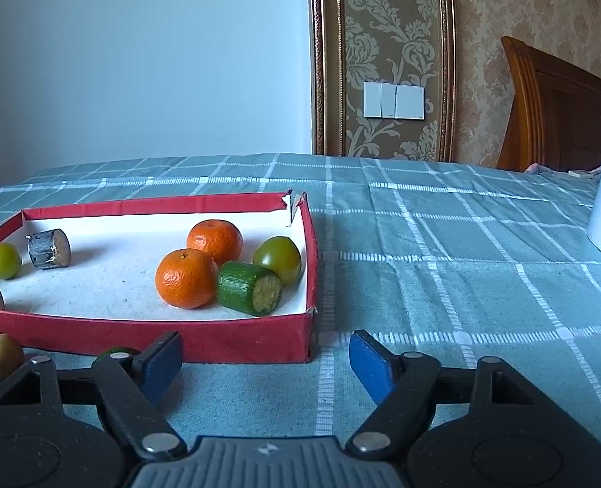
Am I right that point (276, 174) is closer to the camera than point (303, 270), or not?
No.
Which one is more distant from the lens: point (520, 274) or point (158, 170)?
Point (158, 170).
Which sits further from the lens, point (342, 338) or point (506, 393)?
Point (342, 338).
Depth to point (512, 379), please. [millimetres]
75 millimetres.
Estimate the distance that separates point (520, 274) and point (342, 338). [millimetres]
183 millimetres.
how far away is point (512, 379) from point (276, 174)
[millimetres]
471 millimetres.
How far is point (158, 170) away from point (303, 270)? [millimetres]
416 millimetres.
